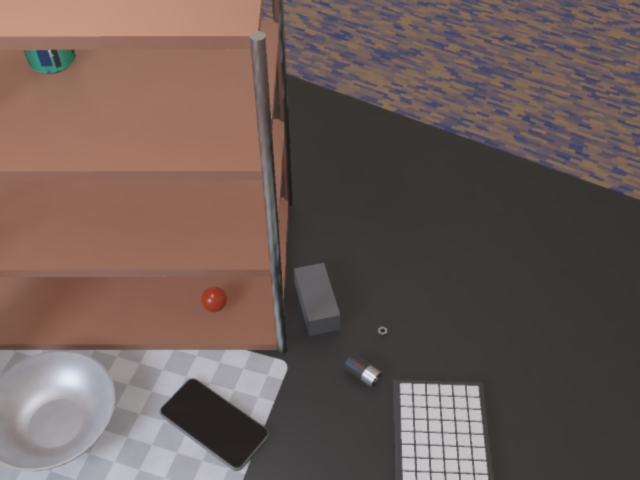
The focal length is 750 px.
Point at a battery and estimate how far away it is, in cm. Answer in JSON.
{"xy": [363, 370], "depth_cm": 108.1}
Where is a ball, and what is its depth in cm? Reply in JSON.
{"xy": [214, 299], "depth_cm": 113.3}
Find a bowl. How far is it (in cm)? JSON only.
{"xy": [53, 409], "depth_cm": 106.4}
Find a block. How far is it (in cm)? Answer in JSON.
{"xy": [317, 299], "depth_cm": 114.9}
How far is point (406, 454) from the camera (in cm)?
100.4
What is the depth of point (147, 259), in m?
1.000
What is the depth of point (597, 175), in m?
2.319
